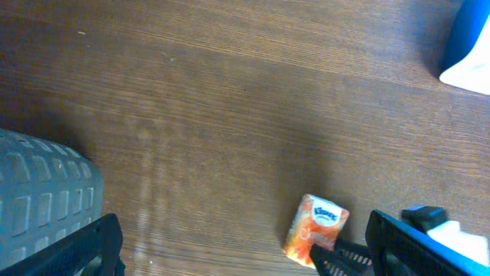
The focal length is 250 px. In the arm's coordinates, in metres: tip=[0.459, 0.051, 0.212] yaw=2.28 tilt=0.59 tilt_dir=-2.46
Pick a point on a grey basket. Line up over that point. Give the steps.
Grey basket: pixel (51, 184)
Spot straight below the gripper: (242, 189)
Offset right in the image ≈ -0.160 m
Offset up in the image ≈ 0.009 m
Image right, in the arm's axes = (cos(yaw), sin(yaw)) = (cos(2.28), sin(2.28)) = (-0.651, 0.759)
Image up, in the arm's axes = (-sin(yaw), cos(yaw)) = (-0.759, -0.651)
Move = offset right * image right + offset up * image up = -0.160 * (-0.651, 0.759) + 0.009 * (-0.759, -0.651) = (0.097, -0.127) m
Goal = tip + move = (0.459, 0.051) + (0.097, -0.127) = (0.556, -0.076) m
Length of the move = sqrt(0.097^2 + (-0.127)^2) = 0.160 m
Lined up before moving (within 0.02 m)? 0.160 >= 0.02, so no
